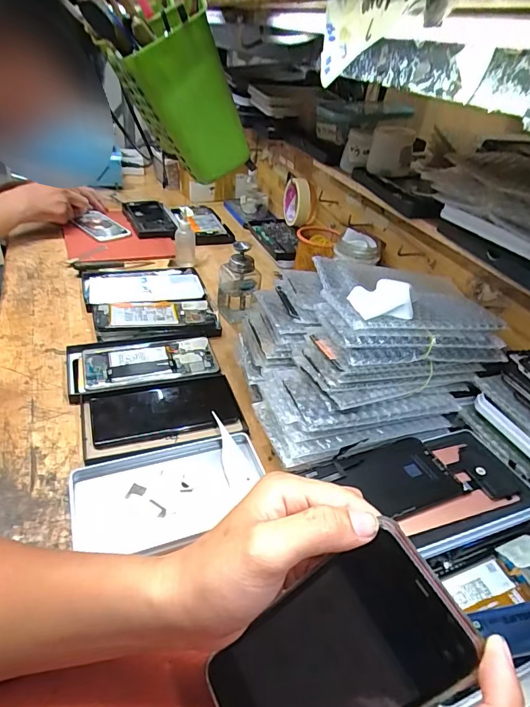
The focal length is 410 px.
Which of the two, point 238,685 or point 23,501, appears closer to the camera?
point 238,685

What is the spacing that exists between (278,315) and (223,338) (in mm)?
173

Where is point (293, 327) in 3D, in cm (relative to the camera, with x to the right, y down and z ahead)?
(3.1, -2.8, 45.2)

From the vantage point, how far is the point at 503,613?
0.968 feet

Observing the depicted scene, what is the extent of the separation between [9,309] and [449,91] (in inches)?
23.97

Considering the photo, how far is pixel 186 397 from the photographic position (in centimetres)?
49.8

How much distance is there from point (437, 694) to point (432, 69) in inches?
11.87

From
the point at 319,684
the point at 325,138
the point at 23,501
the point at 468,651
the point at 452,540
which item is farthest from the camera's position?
the point at 325,138

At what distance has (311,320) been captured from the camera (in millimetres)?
452

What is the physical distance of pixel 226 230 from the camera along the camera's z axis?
0.917m

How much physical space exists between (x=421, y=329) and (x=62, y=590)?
341 millimetres

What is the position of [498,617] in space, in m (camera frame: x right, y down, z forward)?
(0.165, 0.186, 0.293)

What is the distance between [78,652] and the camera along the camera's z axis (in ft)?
0.788

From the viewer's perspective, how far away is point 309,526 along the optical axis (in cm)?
20.9

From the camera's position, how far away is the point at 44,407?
1.532 feet

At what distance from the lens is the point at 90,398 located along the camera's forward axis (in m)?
0.477

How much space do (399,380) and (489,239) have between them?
0.167 meters

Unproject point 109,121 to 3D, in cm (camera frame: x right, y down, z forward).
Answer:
(-29.5, -44.2, 78.9)

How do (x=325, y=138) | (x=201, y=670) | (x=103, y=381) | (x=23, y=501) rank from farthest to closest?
(x=325, y=138) → (x=103, y=381) → (x=23, y=501) → (x=201, y=670)

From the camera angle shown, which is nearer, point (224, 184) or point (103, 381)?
point (103, 381)

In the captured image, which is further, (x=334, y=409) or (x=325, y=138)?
(x=325, y=138)

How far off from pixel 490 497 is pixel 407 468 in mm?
75

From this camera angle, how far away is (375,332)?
0.377m
